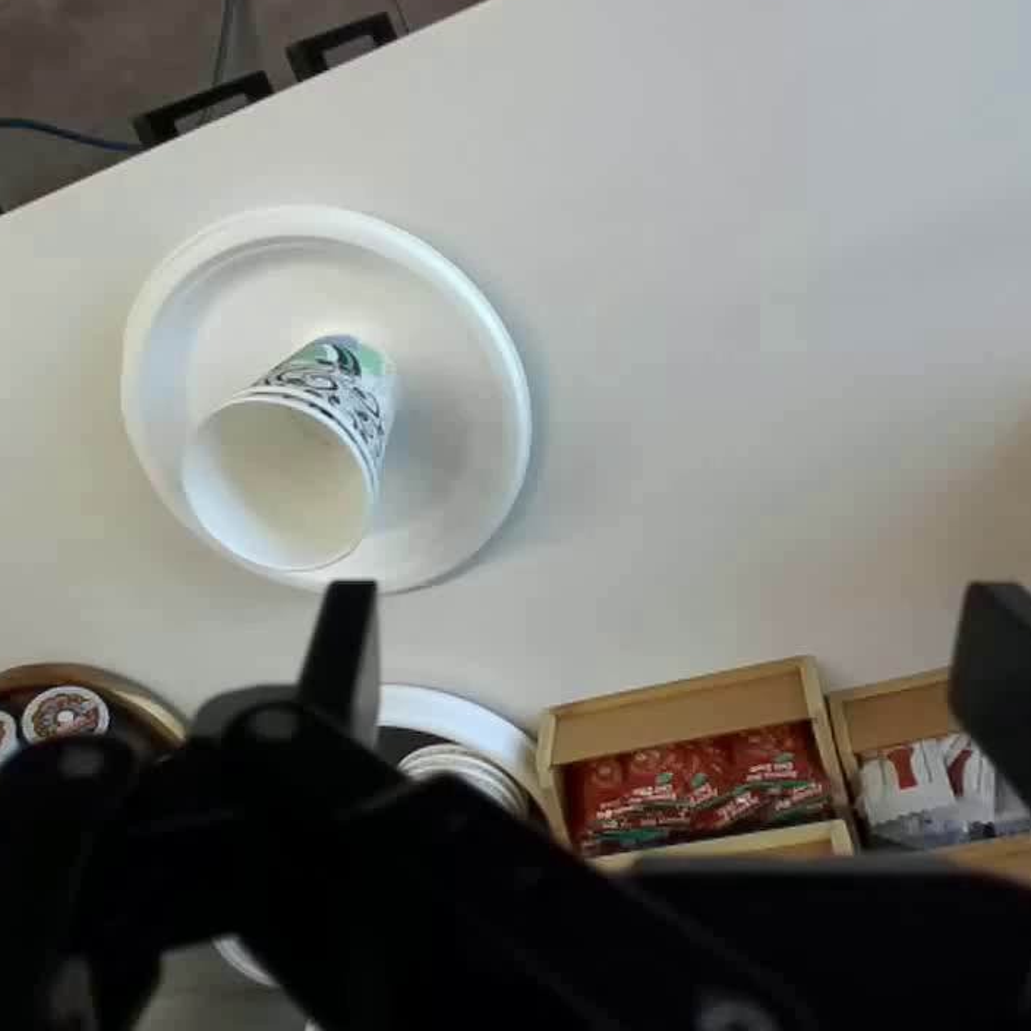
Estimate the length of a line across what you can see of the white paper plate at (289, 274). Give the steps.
Real span ≈ 22.3 cm
Edges: (120, 386), (530, 408)
Span in pixels = √((530 − 120)² + (408 − 386)²) = 411 px
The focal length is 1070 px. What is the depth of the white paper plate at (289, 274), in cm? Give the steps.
Depth = focal length × real span / span in pixels = 1070 × 22.3 / 411 = 58.1 cm
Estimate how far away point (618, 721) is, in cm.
62.8
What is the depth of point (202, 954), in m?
0.82
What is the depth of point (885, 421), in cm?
54.3
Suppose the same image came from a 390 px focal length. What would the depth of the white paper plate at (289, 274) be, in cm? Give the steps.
Depth = focal length × real span / span in pixels = 390 × 22.3 / 411 = 21.2 cm
